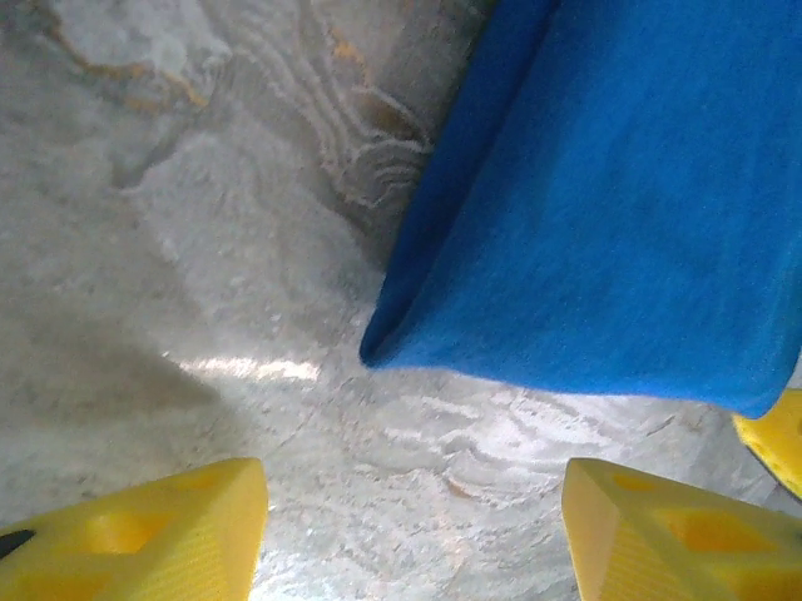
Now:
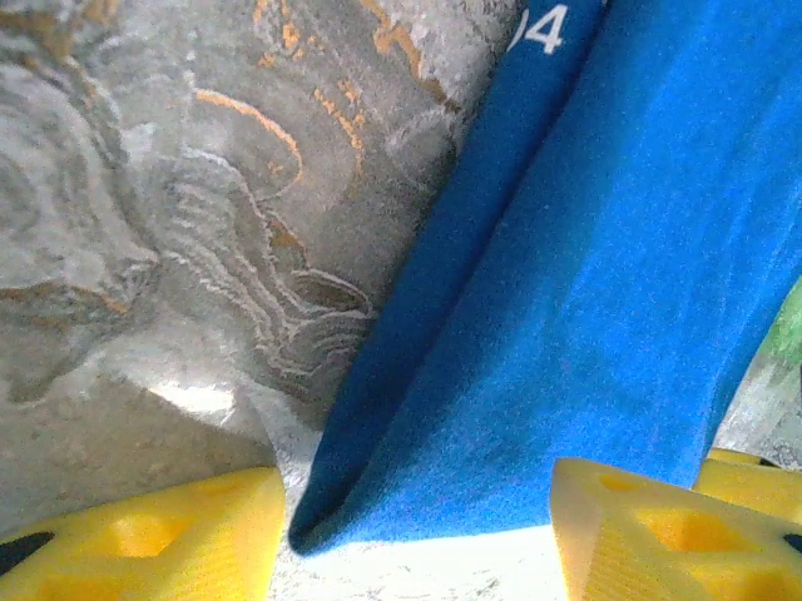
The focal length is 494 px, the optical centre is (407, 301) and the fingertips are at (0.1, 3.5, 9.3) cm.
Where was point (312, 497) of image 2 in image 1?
[375, 327]
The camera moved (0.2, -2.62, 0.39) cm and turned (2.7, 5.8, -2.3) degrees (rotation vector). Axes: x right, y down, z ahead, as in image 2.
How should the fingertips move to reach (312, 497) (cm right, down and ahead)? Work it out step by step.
Match in image 1: (375, 327)
Lens distortion: small
With the camera's turn undone = (375, 327) rotated by (-2.7, -5.8, 2.3) degrees = (323, 349)
Parallax in y = 349 − 497 = -148 px
Pixels from centre = 349 − 301 = 48 px
Depth = (focal length × move down − pixels from centre × move ahead) ÷ parallax = (494 × (-2.62) − 48 × 0.39) ÷ (-148) = (-1294.28 − 18.72) ÷ (-148) = -1313 ÷ (-148) = 8.9 cm
Right of the camera = (x − centre x) × depth ÷ focal length = (312 − 407) × 8.9 ÷ 494 = -1.7 cm
Down from the camera = (y − centre y) × depth ÷ focal length = (497 − 301) × 8.9 ÷ 494 = 3.5 cm
Offset = (right, down, depth) − fingertips = (-1.7, 3.5, 8.9) − (0.1, 3.5, 9.3) = (-1.8, 0.0, -0.4) cm
Is that point where the fingertips would close? yes
